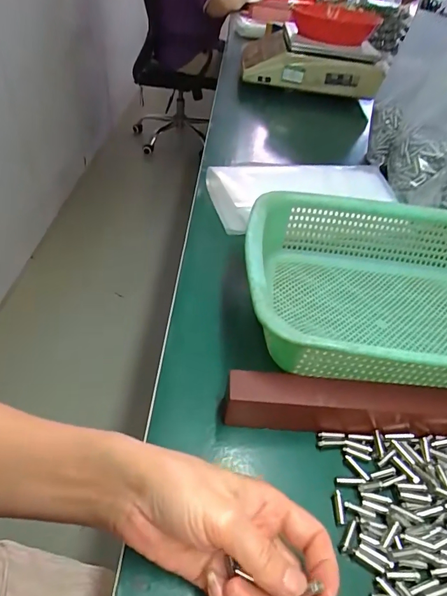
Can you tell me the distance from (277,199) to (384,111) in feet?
1.32

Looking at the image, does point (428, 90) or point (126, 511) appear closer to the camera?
point (126, 511)

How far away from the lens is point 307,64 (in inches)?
35.11

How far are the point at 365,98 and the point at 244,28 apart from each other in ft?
2.24

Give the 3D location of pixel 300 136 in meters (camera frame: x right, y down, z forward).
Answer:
(0.194, -0.406, 0.979)

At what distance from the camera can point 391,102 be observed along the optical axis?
665mm

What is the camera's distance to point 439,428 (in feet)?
1.00

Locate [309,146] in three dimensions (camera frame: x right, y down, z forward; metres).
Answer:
(0.218, -0.384, 0.985)

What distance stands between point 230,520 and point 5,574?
0.964 ft

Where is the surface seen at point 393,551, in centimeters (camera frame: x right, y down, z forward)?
(10.6, 15.7, 24.2)

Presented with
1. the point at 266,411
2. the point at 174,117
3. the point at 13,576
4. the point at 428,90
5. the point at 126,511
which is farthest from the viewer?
the point at 174,117

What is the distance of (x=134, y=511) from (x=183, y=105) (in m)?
2.40

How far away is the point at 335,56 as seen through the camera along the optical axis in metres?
0.88

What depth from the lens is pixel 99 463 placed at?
22.3cm

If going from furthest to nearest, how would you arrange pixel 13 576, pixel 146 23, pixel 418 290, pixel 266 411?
pixel 146 23
pixel 418 290
pixel 13 576
pixel 266 411

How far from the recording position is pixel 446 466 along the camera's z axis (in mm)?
291

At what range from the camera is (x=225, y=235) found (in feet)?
1.61

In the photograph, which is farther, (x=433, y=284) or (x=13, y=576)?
(x=433, y=284)

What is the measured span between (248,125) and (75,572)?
932 mm

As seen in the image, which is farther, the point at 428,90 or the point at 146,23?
the point at 146,23

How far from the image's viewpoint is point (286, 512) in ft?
0.72

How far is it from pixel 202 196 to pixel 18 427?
1.275 feet

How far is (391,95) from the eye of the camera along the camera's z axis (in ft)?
2.18
